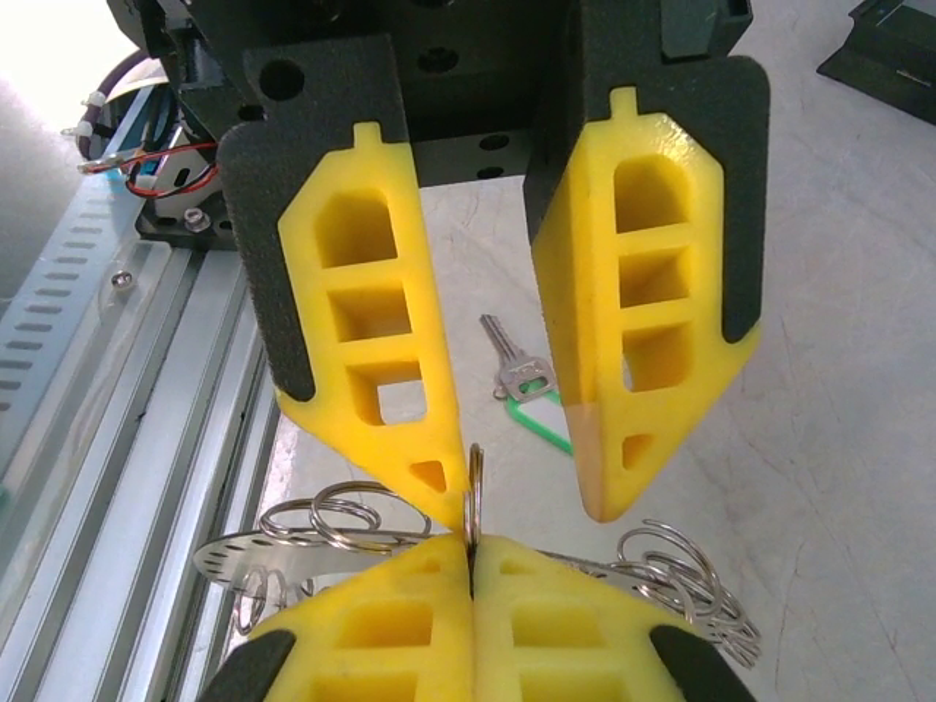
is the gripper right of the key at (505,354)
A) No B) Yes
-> A) No
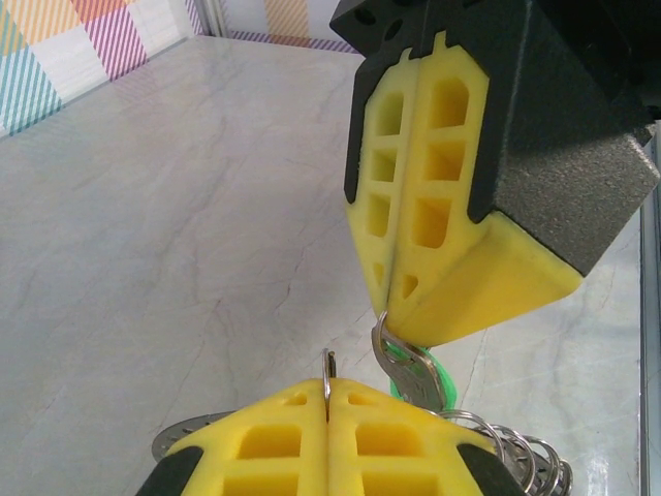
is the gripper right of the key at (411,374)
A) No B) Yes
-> A) No
